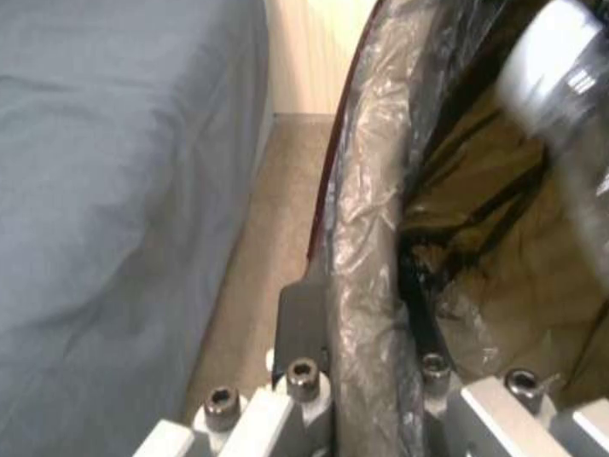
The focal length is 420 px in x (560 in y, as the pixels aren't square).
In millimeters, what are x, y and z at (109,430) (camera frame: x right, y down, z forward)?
(-166, 129, 346)

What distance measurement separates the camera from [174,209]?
1.457 ft

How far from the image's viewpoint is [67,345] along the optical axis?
0.315m

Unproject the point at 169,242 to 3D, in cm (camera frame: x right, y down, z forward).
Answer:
(-14.0, 1.1, 43.1)

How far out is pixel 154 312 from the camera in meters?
0.405

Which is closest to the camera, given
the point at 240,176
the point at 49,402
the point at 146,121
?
the point at 49,402

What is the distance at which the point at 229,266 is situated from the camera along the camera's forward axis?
2.355 ft

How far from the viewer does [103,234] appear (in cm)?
36.1

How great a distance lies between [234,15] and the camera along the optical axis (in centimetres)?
62.3

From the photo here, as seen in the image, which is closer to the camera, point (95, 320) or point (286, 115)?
point (95, 320)

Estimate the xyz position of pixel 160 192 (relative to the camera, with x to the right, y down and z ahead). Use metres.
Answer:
(-0.145, -0.027, 0.422)

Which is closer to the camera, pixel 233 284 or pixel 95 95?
pixel 95 95

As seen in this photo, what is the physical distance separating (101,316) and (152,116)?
17.5 centimetres

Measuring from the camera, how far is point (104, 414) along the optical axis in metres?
0.340

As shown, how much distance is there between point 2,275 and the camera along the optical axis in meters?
0.318

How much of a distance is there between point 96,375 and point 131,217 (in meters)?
0.110

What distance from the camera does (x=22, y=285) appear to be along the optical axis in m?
0.315

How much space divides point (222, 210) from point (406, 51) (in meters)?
0.464

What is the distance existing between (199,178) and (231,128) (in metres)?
0.114

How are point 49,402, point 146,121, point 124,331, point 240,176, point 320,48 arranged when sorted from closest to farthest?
1. point 49,402
2. point 124,331
3. point 146,121
4. point 240,176
5. point 320,48

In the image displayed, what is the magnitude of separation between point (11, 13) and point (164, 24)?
28.5 centimetres

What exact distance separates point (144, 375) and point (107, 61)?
0.294 metres

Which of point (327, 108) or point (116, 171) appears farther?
point (327, 108)
